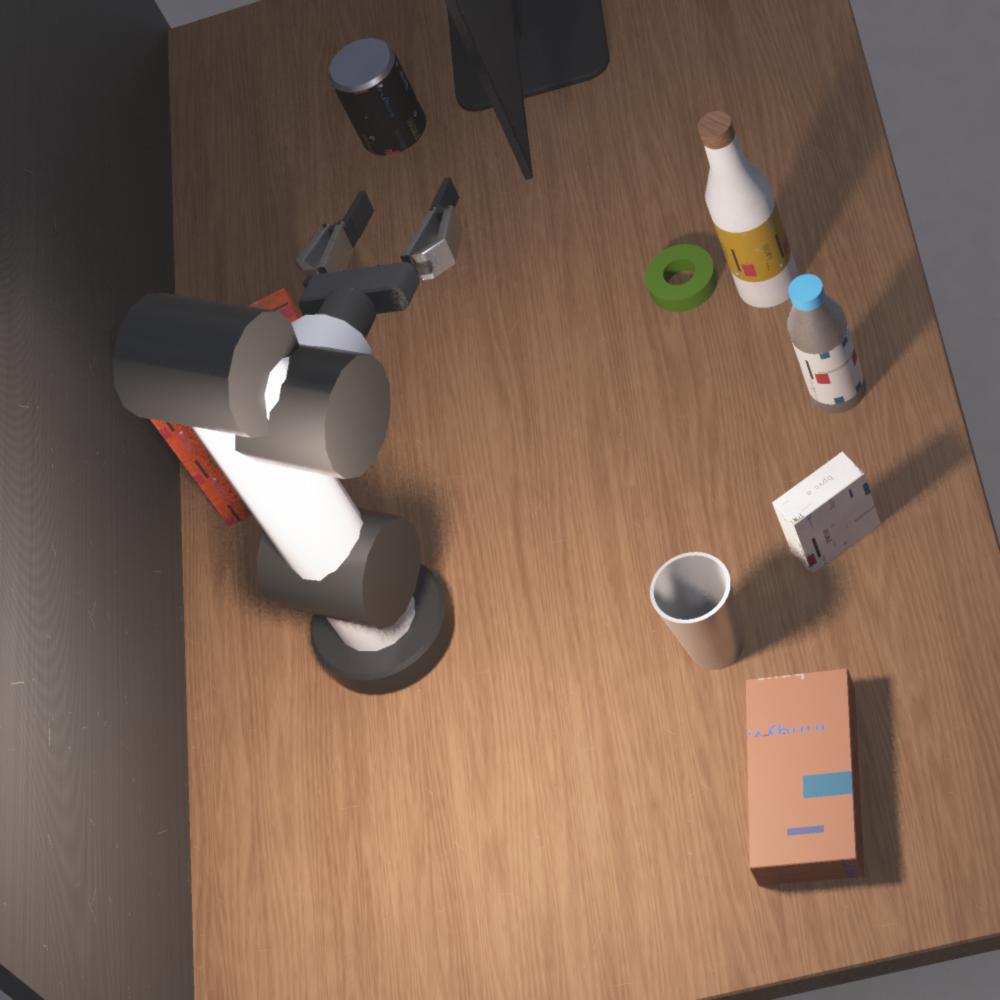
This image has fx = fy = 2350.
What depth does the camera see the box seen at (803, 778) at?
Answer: ~6.3 ft.
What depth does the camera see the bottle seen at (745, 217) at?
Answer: ~7.0 ft.
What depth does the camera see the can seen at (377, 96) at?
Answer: ~8.0 ft.
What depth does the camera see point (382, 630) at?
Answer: ~6.9 ft.
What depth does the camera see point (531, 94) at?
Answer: ~8.1 ft.
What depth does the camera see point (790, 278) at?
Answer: ~7.3 ft.
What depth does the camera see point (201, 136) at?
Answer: ~8.6 ft.
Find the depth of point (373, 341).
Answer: ~7.8 ft.
